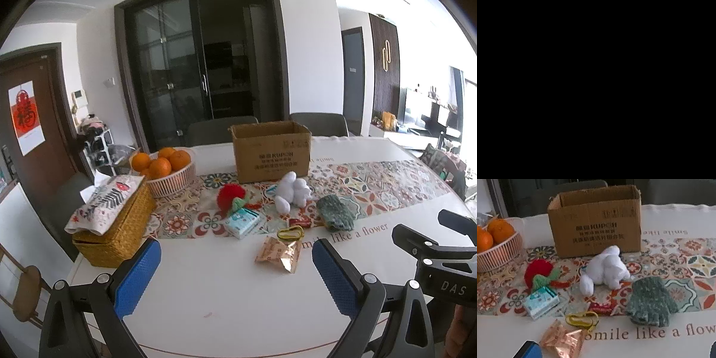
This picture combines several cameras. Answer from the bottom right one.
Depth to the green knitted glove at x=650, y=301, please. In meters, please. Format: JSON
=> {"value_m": 0.388}
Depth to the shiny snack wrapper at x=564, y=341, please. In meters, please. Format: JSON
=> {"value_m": 0.328}
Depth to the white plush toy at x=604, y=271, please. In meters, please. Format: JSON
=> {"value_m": 0.445}
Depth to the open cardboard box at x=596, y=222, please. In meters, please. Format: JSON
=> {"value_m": 0.496}
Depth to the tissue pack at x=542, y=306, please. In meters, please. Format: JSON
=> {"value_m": 0.400}
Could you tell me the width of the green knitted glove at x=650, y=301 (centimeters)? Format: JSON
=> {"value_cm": 9.1}
